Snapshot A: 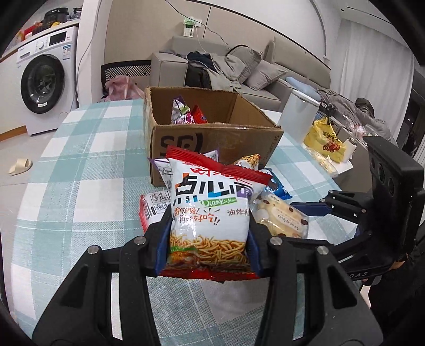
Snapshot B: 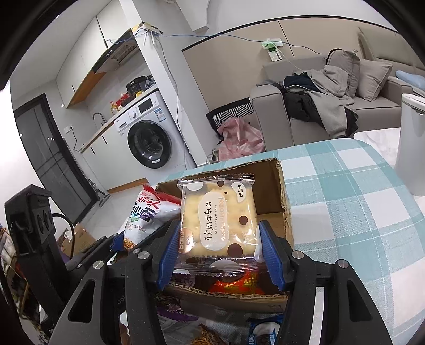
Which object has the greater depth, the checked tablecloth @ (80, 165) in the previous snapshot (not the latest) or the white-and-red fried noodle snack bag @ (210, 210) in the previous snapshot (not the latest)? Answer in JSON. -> {"estimate": "checked tablecloth"}
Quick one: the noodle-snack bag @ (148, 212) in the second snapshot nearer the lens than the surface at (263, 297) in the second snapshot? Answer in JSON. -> {"estimate": false}
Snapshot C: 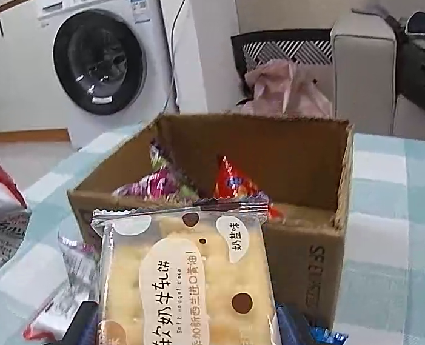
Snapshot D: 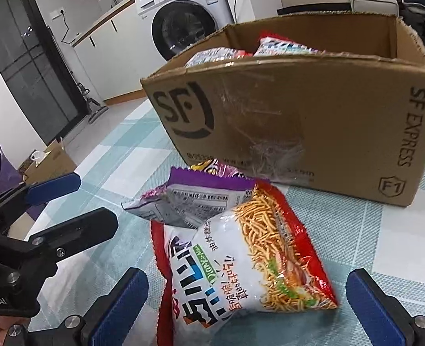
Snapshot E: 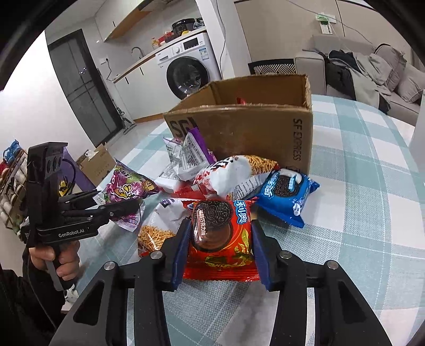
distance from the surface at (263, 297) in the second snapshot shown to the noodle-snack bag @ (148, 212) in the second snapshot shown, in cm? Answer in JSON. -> {"estimate_cm": 12.5}
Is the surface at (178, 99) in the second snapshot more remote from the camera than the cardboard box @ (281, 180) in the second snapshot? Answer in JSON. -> {"estimate": true}
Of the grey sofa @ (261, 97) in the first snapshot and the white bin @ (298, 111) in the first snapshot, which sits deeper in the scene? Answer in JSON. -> {"estimate": "grey sofa"}
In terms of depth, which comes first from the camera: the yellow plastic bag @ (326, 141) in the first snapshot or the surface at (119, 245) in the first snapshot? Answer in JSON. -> {"estimate": "surface at (119, 245) in the first snapshot"}
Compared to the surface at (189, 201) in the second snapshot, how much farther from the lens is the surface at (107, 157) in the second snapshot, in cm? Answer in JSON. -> {"estimate_cm": 159.5}
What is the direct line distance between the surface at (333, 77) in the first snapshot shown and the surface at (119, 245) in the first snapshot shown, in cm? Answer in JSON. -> {"estimate_cm": 407.2}
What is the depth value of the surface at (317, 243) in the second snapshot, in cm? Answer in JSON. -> {"estimate_cm": 17.5}
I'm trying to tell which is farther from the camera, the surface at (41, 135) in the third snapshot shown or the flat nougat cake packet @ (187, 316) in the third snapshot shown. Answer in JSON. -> {"estimate": "surface at (41, 135) in the third snapshot shown"}
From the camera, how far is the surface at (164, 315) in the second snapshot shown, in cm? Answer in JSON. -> {"estimate_cm": 11.3}
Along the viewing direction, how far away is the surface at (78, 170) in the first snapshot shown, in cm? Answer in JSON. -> {"estimate_cm": 21.9}
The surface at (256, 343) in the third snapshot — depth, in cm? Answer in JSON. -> {"estimate_cm": 10.4}
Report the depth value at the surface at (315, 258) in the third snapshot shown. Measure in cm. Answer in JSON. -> {"estimate_cm": 19.7}
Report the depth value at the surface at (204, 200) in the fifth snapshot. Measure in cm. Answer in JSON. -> {"estimate_cm": 12.3}
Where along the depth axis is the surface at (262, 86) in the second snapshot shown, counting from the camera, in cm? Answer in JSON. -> {"estimate_cm": 120.7}
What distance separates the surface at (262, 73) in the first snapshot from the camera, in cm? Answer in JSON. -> {"estimate_cm": 142.2}
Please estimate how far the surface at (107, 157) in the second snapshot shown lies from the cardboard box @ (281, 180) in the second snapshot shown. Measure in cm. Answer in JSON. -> {"estimate_cm": 221.0}
